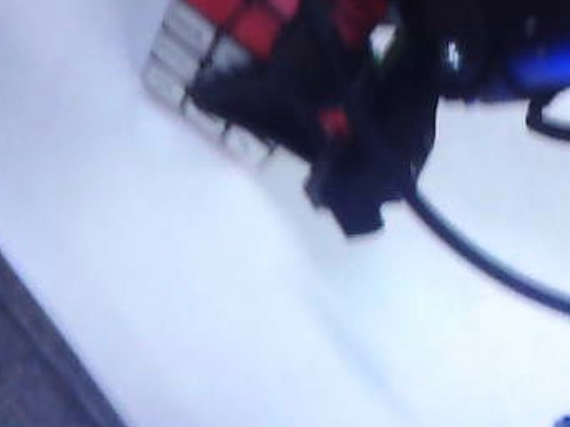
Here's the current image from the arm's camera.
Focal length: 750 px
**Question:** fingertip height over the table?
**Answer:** Approx. 18.0 cm.

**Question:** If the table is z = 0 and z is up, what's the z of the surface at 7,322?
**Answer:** Approx. 2.0 cm.

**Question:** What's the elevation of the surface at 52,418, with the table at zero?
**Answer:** Approx. 2.0 cm.

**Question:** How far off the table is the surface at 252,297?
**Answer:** Approx. 0.0 cm.

